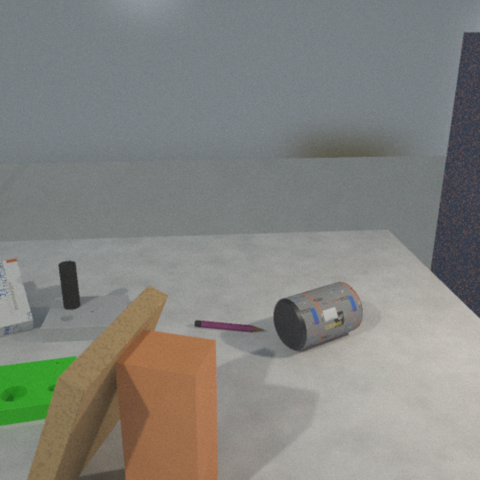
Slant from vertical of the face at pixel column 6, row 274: 55°
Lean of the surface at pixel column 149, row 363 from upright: 88°
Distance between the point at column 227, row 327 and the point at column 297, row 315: 128 mm
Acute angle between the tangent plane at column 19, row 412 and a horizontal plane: 89°
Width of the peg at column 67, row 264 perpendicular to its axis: 25 mm
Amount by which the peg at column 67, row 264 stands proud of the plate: 70 mm
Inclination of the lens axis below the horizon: 21°
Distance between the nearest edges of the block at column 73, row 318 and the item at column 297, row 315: 216 mm
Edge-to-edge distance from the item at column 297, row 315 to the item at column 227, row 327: 22 mm
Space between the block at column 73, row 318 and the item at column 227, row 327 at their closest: 102 mm
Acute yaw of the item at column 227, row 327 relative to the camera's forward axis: 80°
